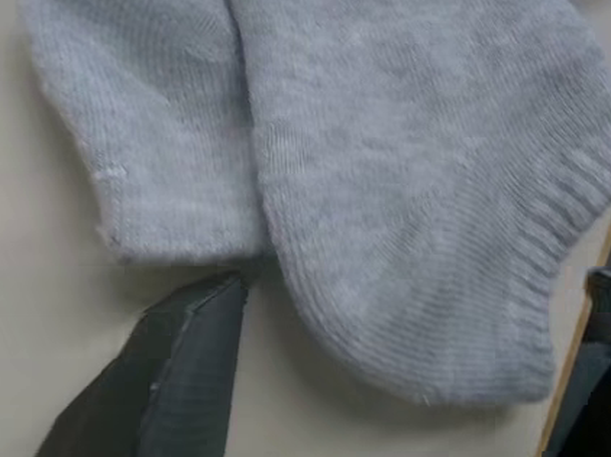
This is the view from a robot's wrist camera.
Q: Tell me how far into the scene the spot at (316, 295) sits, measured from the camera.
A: Maybe 0.089 meters.
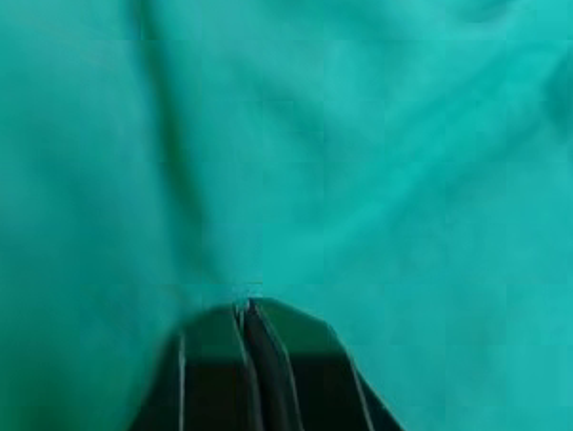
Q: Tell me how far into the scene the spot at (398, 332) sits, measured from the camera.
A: Maybe 0.102 meters.
